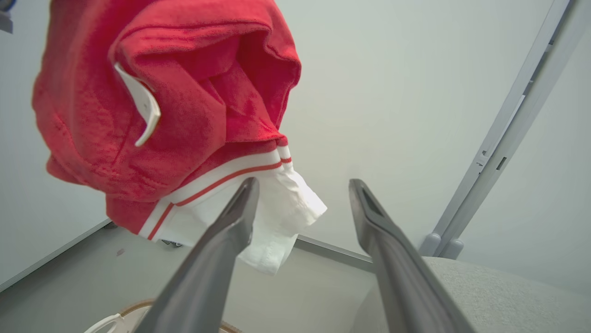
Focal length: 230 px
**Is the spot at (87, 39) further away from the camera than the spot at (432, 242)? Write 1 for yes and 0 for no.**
0

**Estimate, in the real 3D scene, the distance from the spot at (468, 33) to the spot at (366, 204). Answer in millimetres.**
599

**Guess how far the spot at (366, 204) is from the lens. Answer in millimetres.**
90

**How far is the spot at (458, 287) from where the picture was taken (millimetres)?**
343

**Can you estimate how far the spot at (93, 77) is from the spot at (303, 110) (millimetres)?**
540

